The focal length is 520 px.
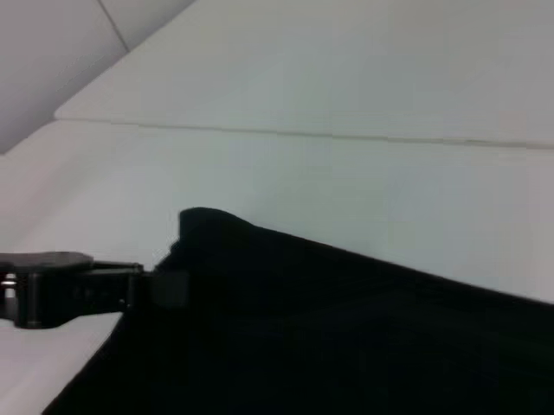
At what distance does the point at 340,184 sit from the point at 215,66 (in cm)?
32.2

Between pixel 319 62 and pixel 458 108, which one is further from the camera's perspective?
pixel 319 62

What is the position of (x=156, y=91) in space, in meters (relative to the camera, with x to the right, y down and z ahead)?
(-0.149, -0.140, 0.624)

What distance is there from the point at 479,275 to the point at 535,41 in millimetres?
239

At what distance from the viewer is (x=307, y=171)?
1.270ft

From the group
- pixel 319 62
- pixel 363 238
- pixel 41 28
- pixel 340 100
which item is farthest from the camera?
pixel 41 28

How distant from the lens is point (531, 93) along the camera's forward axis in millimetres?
363

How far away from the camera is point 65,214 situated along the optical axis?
0.470 metres

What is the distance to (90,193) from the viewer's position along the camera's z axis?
0.486 meters

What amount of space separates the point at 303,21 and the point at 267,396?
48.6cm

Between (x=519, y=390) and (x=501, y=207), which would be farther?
(x=501, y=207)

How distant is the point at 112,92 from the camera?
26.49 inches

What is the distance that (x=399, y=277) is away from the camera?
0.277 meters

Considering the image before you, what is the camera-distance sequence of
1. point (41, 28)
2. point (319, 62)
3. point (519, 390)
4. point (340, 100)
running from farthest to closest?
1. point (41, 28)
2. point (319, 62)
3. point (340, 100)
4. point (519, 390)

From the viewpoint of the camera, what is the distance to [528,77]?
1.242ft

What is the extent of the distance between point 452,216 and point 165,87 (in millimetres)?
424

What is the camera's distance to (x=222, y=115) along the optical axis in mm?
513

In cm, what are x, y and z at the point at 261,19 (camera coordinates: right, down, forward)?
(-2.6, -24.7, 68.4)

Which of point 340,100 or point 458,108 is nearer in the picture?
point 458,108

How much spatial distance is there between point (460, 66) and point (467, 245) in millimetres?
199

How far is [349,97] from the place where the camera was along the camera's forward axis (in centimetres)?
45.0

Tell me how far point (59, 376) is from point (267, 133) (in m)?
0.247

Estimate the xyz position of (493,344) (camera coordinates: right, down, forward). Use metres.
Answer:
(0.092, 0.059, 0.231)
